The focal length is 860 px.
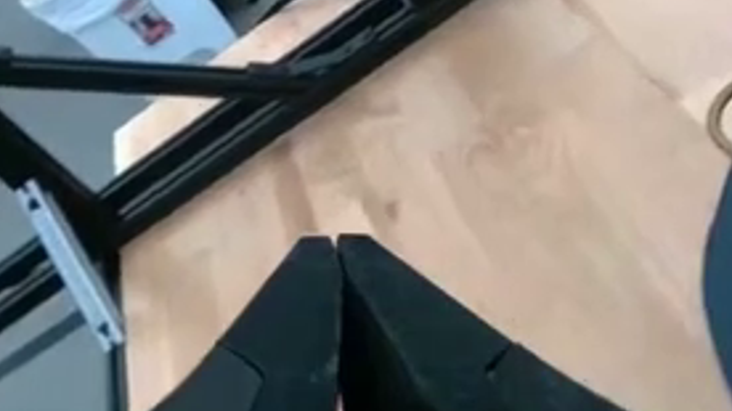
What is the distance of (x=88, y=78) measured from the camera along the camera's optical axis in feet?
2.093

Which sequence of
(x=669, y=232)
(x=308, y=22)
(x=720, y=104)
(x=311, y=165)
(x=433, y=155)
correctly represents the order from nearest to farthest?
(x=720, y=104)
(x=669, y=232)
(x=433, y=155)
(x=311, y=165)
(x=308, y=22)

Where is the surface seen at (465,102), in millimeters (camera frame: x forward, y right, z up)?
(624, 69, 75)

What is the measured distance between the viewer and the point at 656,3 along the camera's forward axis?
58.2 cm

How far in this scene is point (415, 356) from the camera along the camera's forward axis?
7.5 centimetres

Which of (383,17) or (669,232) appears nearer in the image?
(669,232)

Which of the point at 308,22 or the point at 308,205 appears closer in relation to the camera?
the point at 308,205

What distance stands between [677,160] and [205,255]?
0.352m

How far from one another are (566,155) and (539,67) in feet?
0.285

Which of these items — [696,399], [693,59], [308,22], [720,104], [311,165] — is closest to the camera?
[720,104]

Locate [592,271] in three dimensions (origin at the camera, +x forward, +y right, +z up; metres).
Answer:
(0.489, 0.120, -0.034)

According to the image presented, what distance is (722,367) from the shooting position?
1.385 ft

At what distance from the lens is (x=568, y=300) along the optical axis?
0.486m

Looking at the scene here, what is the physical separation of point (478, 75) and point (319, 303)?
56.5cm

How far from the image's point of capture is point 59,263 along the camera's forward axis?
0.675 metres

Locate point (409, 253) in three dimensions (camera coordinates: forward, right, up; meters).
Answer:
(0.565, 0.026, -0.029)

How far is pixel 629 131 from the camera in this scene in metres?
0.532

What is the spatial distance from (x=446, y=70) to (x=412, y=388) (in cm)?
59.7

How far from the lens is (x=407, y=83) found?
67.2 cm

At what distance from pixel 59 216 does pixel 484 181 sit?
34.7cm

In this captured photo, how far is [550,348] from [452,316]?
15.99 inches

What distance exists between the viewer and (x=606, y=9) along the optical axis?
0.604m

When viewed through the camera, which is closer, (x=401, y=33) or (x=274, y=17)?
(x=401, y=33)
